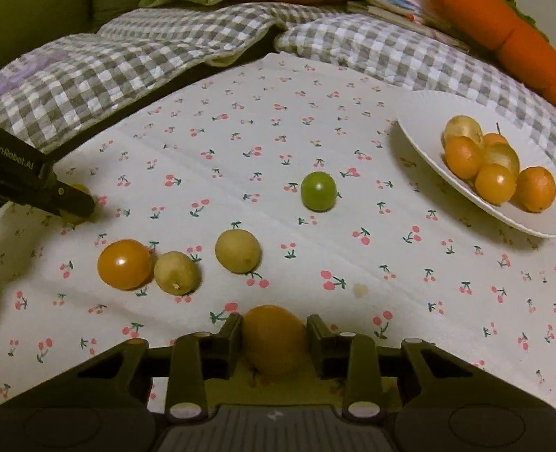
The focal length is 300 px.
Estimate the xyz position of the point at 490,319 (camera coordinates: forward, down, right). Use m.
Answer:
(0.164, 0.061, 0.148)

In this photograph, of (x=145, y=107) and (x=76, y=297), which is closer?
(x=76, y=297)

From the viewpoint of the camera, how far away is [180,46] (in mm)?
347

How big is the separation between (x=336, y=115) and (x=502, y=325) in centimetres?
25.8

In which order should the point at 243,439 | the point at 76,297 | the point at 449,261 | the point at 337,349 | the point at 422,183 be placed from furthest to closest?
the point at 422,183, the point at 449,261, the point at 76,297, the point at 337,349, the point at 243,439

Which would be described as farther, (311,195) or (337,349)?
(311,195)

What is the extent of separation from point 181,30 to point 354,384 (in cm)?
55.7

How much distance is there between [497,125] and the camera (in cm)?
26.9

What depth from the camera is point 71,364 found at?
137 millimetres

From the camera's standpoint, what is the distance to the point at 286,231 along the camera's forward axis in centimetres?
20.6

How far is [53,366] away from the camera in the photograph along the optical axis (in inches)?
5.26

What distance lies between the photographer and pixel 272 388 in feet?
0.459

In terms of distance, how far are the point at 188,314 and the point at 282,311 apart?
0.065m

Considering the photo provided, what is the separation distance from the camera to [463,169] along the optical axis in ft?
0.704

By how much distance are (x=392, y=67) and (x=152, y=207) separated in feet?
1.195

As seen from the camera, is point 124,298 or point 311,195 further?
point 311,195

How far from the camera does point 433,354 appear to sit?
7.5 centimetres

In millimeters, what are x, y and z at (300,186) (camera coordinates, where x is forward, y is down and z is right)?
(236, -31, 17)

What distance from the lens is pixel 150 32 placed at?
1.553ft

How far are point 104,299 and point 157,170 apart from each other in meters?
0.124

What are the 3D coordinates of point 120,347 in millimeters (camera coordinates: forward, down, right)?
(81, 38, -50)

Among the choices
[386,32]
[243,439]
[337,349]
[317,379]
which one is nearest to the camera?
[243,439]

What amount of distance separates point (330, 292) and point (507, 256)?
162 millimetres
